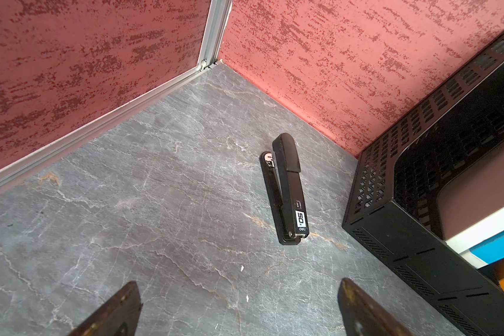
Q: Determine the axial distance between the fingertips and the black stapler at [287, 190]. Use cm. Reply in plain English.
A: Measured along the approach axis, the fingertips are short of the black stapler at [287, 190] by 17.1 cm.
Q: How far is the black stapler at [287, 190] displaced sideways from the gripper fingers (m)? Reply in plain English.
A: With respect to the gripper tips, the lateral displacement of the black stapler at [287, 190] is 0.066 m to the right.
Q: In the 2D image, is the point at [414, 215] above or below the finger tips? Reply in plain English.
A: In the 2D image, the point at [414, 215] is above the finger tips.
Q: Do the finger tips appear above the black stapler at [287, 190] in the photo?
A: No.
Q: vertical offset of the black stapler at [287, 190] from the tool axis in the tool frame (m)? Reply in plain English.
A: The gripper's vertical error to the black stapler at [287, 190], expressed in its own frame, is 0.051 m down.
